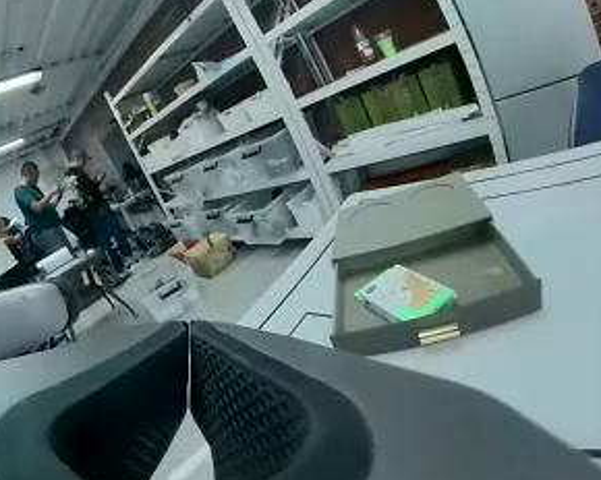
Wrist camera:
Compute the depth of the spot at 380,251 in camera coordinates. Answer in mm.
500 mm
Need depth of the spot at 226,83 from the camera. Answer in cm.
243.3 cm
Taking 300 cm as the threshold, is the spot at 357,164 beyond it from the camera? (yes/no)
no
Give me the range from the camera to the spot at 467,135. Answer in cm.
142.4 cm
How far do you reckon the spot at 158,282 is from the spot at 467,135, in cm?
230.6 cm
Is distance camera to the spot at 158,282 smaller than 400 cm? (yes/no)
yes
